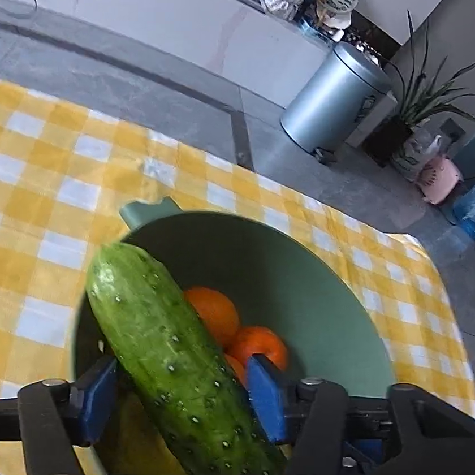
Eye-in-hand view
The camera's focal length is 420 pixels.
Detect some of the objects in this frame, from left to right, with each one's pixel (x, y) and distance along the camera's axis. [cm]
- orange fruit: [219, 315]; 25.2 cm
- orange fruit: [249, 341]; 26.2 cm
- metal trash can: [347, 85]; 126.4 cm

